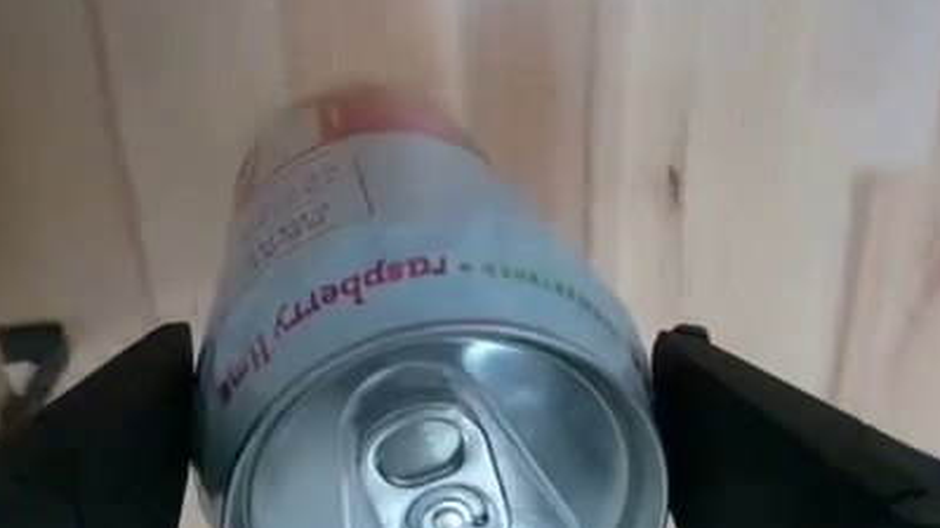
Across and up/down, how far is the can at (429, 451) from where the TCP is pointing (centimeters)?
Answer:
left by 0.2, down by 0.1
